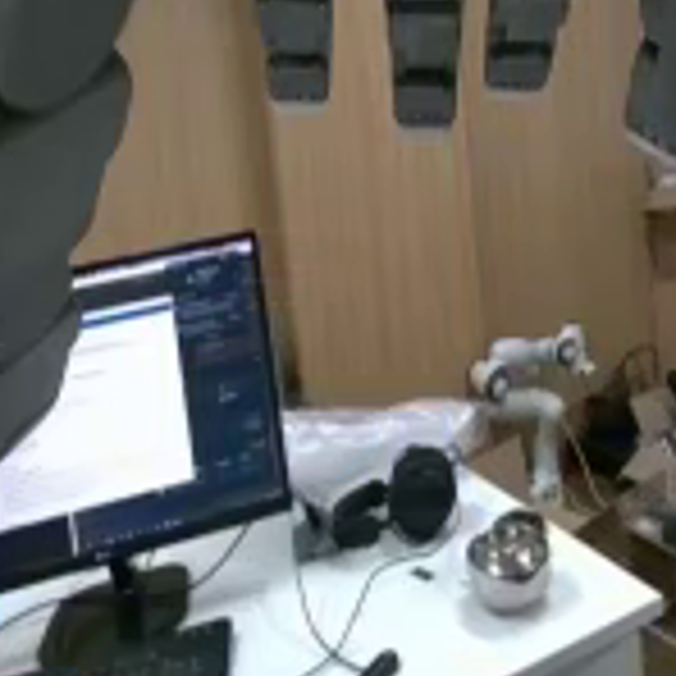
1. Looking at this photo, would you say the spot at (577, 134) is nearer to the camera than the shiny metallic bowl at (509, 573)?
Nope
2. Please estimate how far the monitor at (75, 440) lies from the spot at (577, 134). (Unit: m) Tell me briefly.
distance from the monitor at (75, 440) to the spot at (577, 134) is roughly 2.789 meters
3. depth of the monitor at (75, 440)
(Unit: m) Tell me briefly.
Measured from the camera, the monitor at (75, 440) is 0.928 meters away.
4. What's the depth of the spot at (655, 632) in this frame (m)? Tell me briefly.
From the viewpoint of this photo, the spot at (655, 632) is 1.885 meters away.
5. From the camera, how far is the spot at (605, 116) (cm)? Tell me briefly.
The spot at (605, 116) sits 307.6 centimeters from the camera.
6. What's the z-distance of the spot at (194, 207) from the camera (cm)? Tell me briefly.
From the viewpoint of this photo, the spot at (194, 207) is 260.9 centimeters away.
